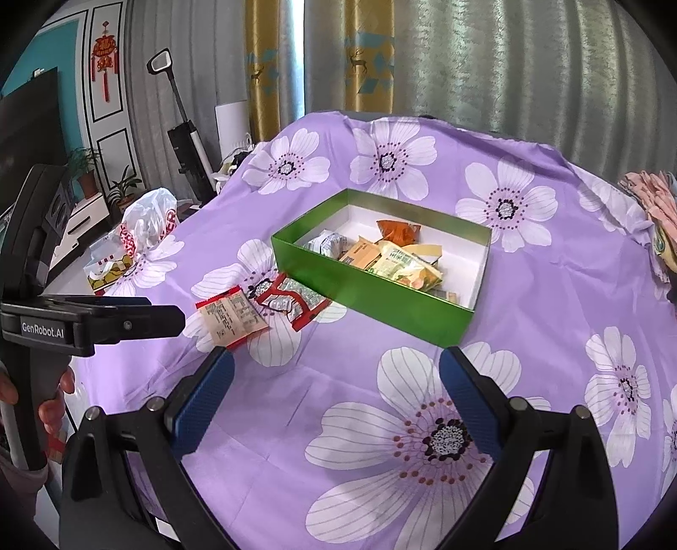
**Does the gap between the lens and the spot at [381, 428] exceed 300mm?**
No.

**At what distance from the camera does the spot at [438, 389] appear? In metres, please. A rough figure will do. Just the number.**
0.24

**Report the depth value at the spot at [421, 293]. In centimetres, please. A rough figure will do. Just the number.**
25

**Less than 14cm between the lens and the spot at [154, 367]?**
No.

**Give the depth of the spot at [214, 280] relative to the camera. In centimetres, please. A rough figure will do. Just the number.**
38

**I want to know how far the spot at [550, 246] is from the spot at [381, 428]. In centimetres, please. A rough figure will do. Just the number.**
49

